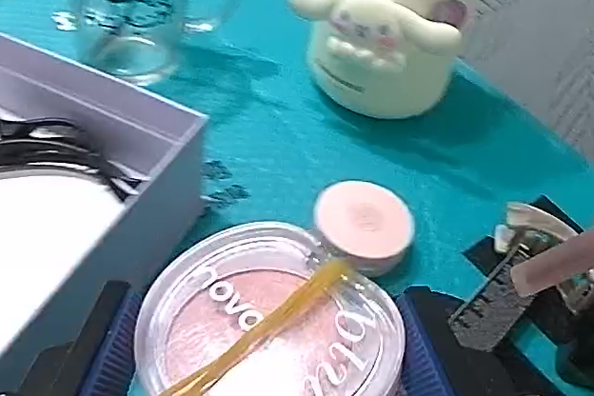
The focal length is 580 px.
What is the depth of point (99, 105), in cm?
30.2
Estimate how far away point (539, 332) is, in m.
0.264
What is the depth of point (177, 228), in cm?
28.1
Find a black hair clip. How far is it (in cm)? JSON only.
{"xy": [44, 156], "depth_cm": 30.5}
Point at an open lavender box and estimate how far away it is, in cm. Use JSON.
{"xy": [137, 128], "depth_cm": 29.6}
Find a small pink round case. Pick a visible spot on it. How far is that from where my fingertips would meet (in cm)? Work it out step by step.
Where the fingertips would meet: at (259, 295), depth ≈ 13.1 cm
Small pink round case: at (365, 218), depth ≈ 28.4 cm
Ahead = object depth - fingertip depth = 28.4 - 13.1 = 15.3 cm
Right of the fingertips ≈ 5.2 cm
Down from the fingertips ≈ 0.2 cm
Distance = sqrt(ahead^2 + right^2 + down^2) = sqrt(15.3^2 + 5.2^2 + 0.2^2) = 16.2 cm
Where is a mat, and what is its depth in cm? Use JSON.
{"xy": [264, 108], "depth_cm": 37.4}
